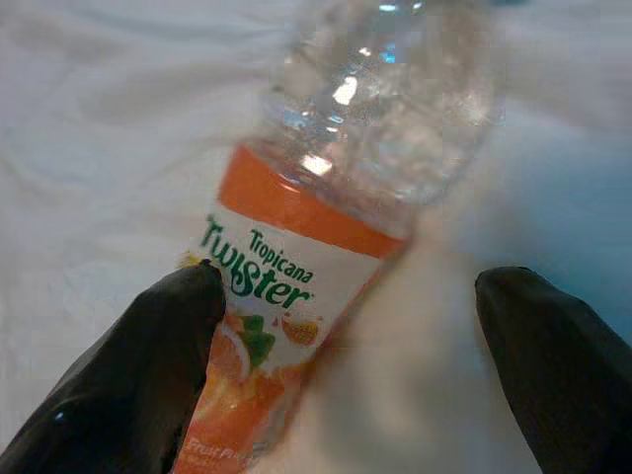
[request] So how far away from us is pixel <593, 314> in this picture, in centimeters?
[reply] 7.2 cm
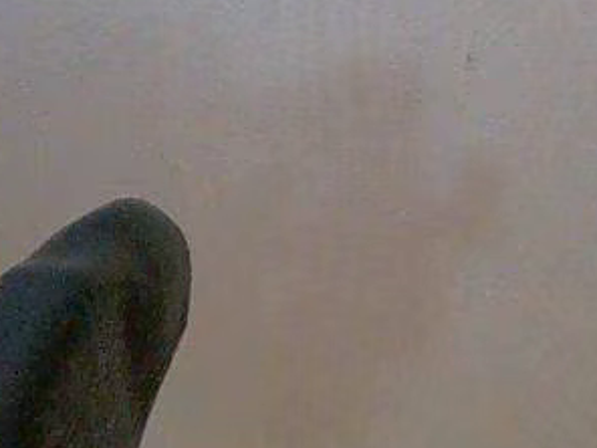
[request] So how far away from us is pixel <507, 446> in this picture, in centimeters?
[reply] 54.9 cm
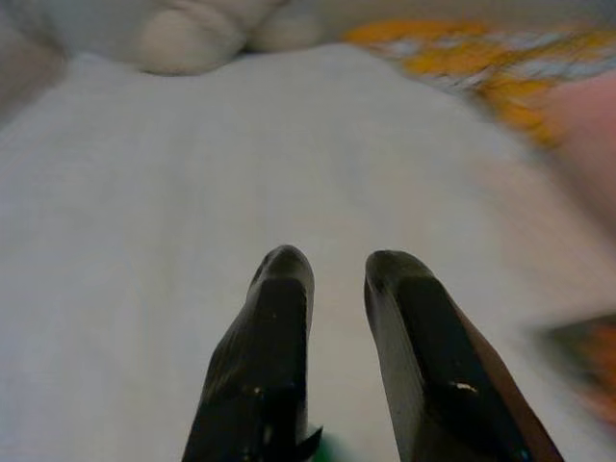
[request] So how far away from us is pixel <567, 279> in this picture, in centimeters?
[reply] 31.2 cm
